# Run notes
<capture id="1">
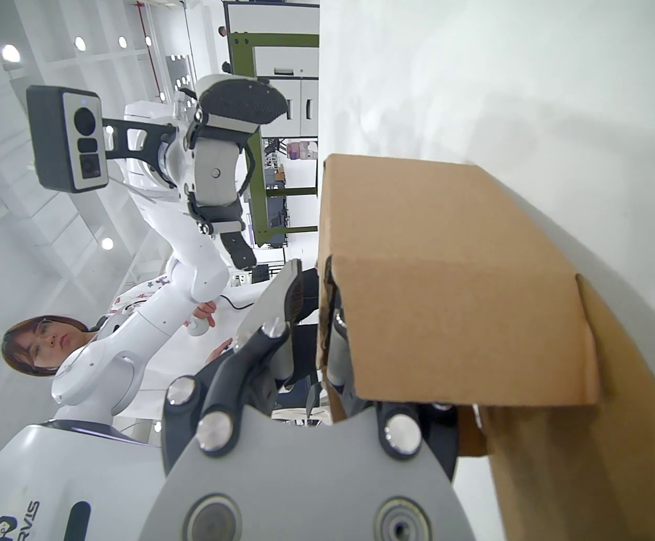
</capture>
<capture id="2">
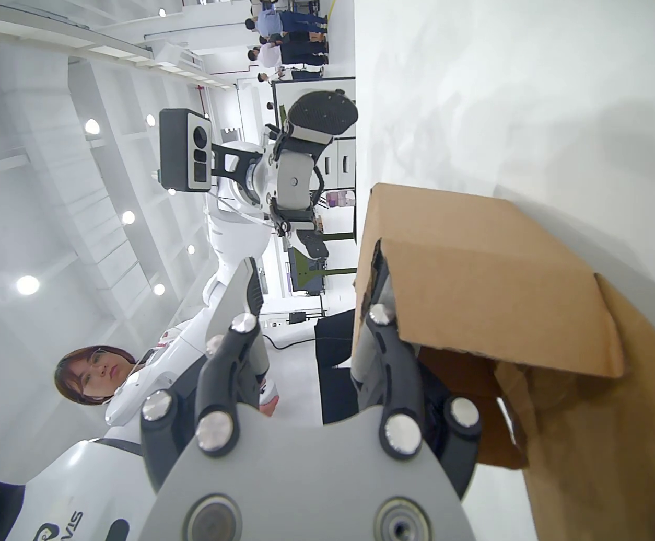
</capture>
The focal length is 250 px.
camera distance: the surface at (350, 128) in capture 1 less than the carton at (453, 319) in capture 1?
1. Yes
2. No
2
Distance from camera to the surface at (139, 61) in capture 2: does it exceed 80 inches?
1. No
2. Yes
2
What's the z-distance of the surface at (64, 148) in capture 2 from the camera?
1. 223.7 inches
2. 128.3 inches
2
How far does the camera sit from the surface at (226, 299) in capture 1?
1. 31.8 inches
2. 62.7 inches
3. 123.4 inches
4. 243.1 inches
1
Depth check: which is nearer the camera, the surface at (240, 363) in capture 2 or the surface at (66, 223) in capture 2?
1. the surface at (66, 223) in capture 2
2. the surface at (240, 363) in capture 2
2
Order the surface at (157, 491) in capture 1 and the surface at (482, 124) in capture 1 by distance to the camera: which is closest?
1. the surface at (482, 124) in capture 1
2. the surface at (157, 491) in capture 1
1
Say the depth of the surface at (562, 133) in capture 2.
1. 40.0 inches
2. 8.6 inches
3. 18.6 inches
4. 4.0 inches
4
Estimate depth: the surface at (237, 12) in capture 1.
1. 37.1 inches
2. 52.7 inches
1
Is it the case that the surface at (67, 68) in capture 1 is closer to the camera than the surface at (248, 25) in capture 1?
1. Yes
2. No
2
